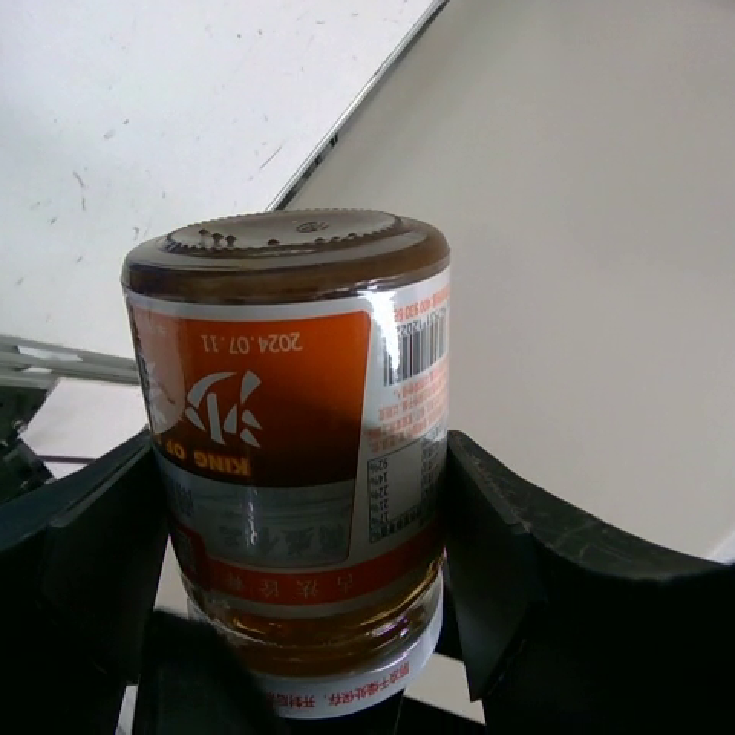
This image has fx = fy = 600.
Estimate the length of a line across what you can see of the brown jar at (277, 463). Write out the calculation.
Real size ≈ 5.4 cm
Edge pixels: (160, 463), (443, 463)
Size in pixels = 443 − 160 = 283 px
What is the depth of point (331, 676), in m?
0.117
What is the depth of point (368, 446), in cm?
10.0
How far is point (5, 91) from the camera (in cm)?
34.7
